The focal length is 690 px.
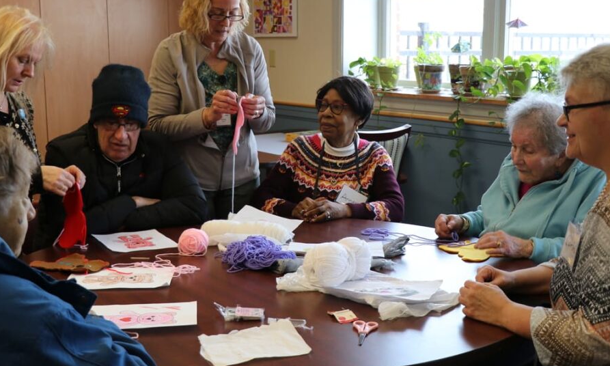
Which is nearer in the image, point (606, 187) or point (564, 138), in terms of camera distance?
point (606, 187)

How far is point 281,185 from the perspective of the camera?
2814 millimetres

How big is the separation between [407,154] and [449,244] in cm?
207

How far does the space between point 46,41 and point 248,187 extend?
99 cm

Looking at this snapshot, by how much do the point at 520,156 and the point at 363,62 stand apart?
2.37 m

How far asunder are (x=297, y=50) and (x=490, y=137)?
168 centimetres

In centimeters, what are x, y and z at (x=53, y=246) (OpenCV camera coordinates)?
(-81, 20, 220)

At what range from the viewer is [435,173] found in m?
4.16

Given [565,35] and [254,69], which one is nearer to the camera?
[254,69]

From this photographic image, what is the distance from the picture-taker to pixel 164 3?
215 inches

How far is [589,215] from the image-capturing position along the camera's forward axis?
154 cm

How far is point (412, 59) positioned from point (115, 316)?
3.25 m

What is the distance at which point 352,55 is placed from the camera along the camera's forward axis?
4556mm

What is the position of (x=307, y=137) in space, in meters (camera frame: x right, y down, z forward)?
(0.01, -0.19, 2.87)

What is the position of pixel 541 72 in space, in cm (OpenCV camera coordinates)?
(120, -57, 351)

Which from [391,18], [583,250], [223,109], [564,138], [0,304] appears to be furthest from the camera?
[391,18]

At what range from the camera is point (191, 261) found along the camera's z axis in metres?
2.06

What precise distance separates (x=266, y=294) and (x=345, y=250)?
9.4 inches

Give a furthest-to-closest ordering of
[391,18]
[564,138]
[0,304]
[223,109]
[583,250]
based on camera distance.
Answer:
[391,18], [223,109], [564,138], [583,250], [0,304]

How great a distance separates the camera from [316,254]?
1.79 meters

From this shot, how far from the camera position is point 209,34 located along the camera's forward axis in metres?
2.73

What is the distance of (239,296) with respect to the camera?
70.1 inches

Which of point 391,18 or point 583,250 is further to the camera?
point 391,18
